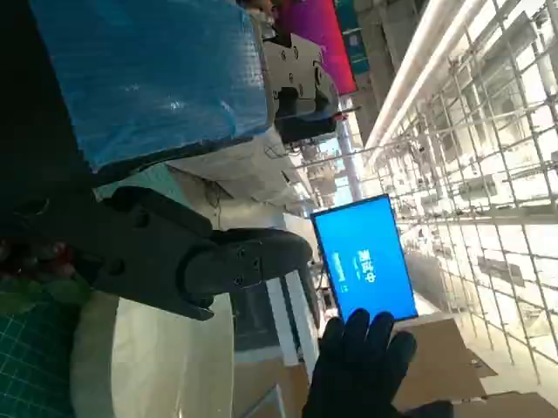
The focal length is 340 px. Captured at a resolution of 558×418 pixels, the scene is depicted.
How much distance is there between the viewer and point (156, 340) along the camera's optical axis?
36.9 centimetres

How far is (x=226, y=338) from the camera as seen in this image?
0.466 metres

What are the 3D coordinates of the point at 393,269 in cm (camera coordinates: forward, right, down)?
(138.4, 46.9, 23.7)

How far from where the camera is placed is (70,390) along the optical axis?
0.236 metres

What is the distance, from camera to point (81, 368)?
23.6 cm

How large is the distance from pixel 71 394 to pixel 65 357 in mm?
29

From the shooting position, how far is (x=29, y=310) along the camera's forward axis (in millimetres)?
230

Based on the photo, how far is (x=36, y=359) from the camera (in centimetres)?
22.5

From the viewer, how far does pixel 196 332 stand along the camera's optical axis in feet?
1.490

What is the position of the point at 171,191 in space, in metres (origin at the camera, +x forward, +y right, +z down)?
(0.531, -0.166, -0.031)

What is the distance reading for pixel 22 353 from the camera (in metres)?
0.216

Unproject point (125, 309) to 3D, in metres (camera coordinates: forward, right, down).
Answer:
(0.326, -0.147, 0.095)

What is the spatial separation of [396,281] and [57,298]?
1.304m

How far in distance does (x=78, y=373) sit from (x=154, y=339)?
0.436ft

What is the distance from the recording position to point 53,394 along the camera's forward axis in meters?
0.230

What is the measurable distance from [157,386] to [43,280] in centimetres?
17.8
